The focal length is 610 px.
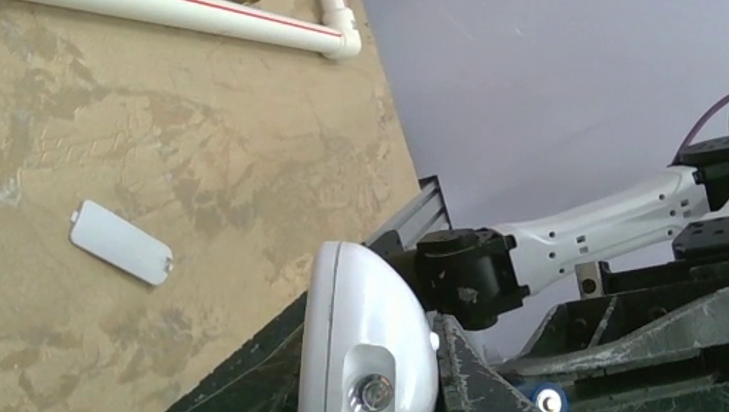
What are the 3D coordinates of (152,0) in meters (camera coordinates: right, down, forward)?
(-0.127, -0.124, 0.384)

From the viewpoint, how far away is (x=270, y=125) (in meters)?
0.525

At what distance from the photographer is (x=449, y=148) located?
0.849 m

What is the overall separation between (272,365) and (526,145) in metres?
0.749

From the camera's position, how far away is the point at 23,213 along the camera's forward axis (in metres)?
0.309

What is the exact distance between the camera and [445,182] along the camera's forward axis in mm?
864

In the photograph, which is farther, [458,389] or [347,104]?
[347,104]

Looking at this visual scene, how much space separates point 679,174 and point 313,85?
1.173ft

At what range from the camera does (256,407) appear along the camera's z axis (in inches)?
3.42

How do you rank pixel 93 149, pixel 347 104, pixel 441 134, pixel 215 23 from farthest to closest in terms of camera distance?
pixel 441 134 → pixel 347 104 → pixel 215 23 → pixel 93 149

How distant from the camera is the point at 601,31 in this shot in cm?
74.1

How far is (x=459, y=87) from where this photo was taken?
822 millimetres

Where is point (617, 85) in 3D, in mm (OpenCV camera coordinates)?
(321, -152, 750)

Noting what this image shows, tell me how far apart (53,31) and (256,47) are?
0.200 metres

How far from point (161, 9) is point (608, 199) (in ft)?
1.312

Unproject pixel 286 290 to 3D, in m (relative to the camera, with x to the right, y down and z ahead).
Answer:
(-0.061, 0.067, 0.488)

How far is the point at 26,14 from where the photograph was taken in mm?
337

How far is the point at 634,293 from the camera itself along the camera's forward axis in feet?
0.721

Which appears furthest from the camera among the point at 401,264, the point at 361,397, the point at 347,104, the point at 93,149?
the point at 347,104

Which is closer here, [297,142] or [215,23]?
[215,23]

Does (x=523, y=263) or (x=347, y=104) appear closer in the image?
(x=523, y=263)

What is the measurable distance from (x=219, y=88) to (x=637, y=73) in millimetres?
528

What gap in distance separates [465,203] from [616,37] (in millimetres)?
294
